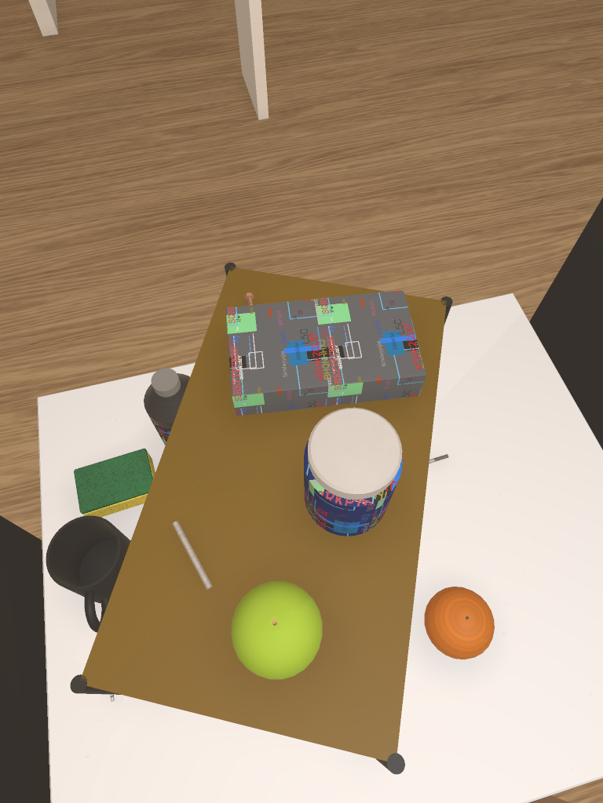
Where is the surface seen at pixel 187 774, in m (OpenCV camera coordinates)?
(-0.114, 0.371, 0.544)

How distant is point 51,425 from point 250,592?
465 mm

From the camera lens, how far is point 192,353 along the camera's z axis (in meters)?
1.722

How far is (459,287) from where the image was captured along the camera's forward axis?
6.040ft

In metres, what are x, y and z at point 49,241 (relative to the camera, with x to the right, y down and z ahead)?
(-0.903, -0.572, 1.956)

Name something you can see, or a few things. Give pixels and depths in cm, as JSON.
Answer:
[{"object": "sponge", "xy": [115, 483], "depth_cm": 65.6}, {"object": "box", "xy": [323, 353], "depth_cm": 49.4}]

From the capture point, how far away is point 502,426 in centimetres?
72.5

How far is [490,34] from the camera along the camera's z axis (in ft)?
8.441

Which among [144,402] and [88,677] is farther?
[144,402]

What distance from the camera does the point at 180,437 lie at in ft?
1.634

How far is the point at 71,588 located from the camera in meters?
0.544

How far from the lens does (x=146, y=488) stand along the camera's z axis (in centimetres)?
65.2

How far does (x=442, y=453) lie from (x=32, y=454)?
1.280 metres

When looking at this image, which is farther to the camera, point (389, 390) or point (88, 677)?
point (389, 390)

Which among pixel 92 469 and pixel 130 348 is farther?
pixel 130 348

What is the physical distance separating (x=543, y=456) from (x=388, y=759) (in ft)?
1.471

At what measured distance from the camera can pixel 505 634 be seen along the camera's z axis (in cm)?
60.3

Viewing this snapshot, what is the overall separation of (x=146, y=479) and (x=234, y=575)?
0.260 metres
